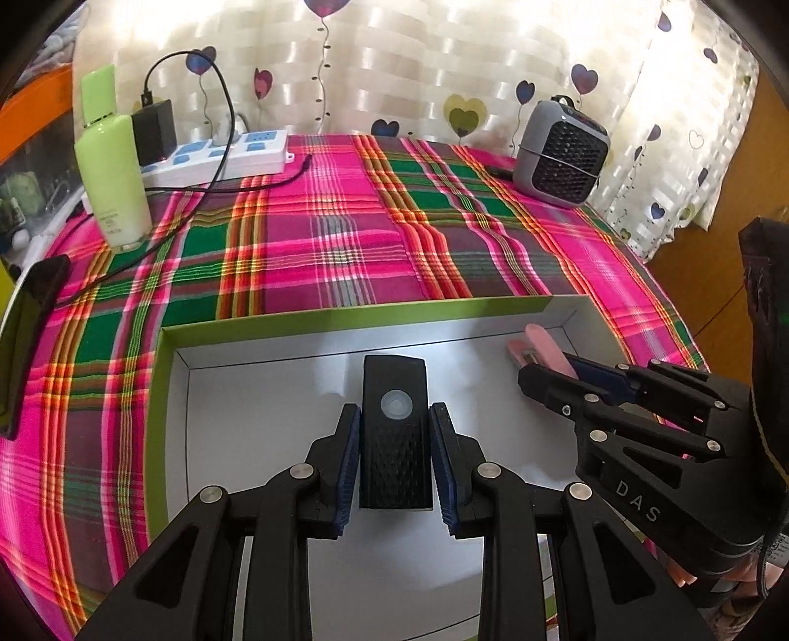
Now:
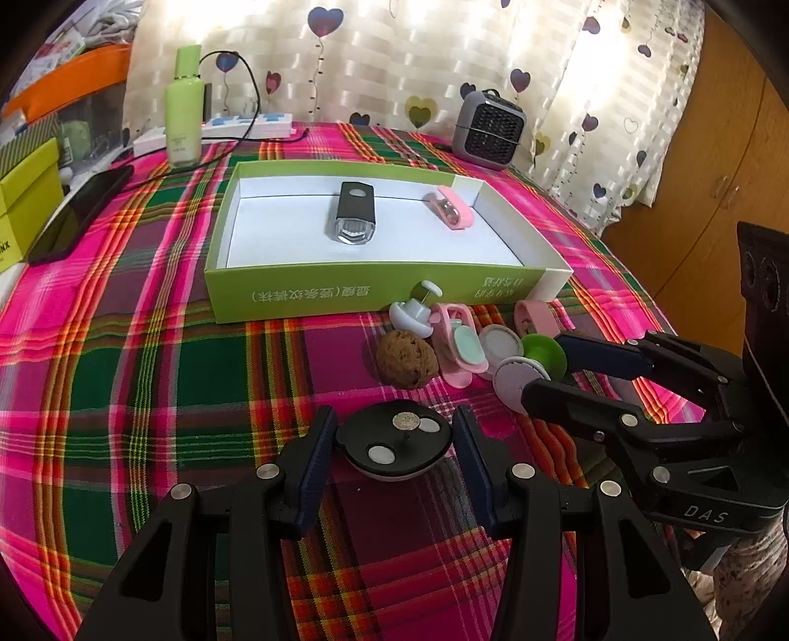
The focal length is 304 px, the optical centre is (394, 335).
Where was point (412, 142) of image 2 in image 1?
[458, 166]
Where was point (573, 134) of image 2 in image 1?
[639, 149]
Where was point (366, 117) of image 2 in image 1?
[394, 125]
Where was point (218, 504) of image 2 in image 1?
on the gripper
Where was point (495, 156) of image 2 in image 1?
[569, 193]
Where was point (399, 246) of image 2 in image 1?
hidden
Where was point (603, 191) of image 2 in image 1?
[661, 212]
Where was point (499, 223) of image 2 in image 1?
hidden
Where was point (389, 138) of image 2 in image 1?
[428, 161]
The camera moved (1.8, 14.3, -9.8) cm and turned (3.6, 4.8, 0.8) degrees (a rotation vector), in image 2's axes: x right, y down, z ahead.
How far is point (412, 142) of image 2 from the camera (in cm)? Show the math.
Match in image 1: (458, 166)
Lens distortion: too large to triangulate
Estimated depth ≈ 45.1 cm
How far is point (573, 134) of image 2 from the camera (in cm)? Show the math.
Match in image 1: (639, 149)
Lens distortion: too large to triangulate
Estimated depth ≈ 56.8 cm
